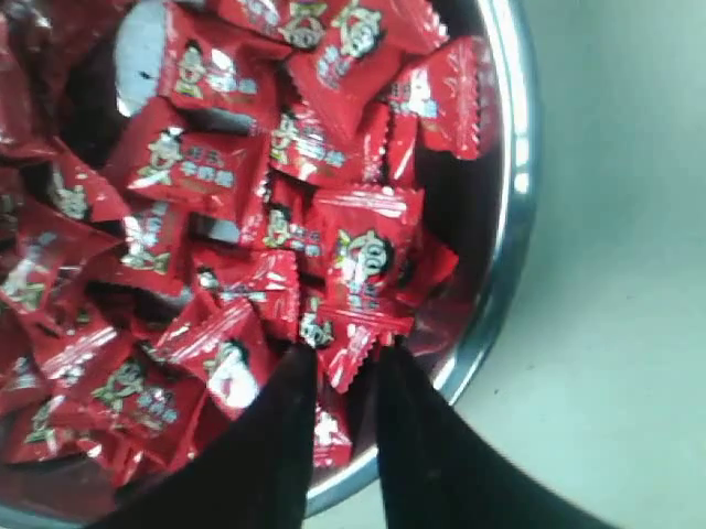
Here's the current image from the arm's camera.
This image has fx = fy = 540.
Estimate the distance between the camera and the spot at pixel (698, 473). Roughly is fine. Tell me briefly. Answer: 0.20 meters or so.
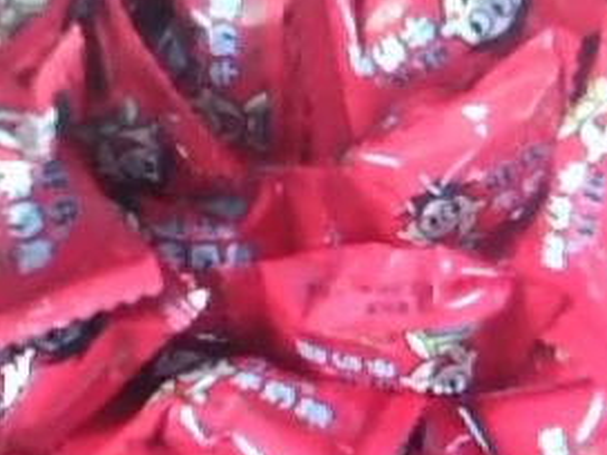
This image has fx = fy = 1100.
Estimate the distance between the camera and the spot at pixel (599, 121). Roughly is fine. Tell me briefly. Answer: 0.14 meters or so.
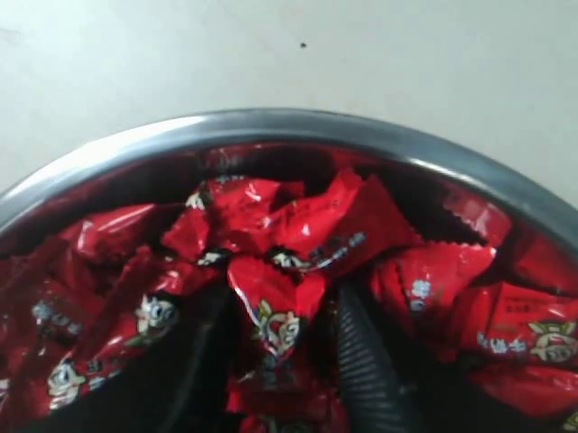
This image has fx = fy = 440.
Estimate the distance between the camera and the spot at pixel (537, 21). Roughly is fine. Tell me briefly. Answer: 0.13 meters or so.
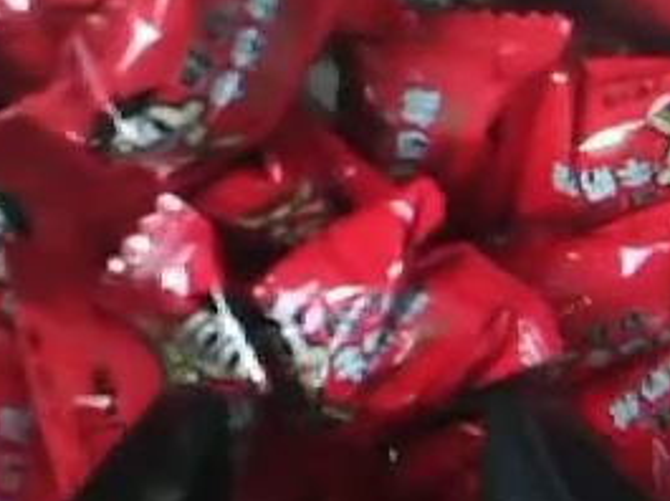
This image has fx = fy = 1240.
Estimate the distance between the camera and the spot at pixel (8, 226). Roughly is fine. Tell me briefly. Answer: 0.13 meters or so.
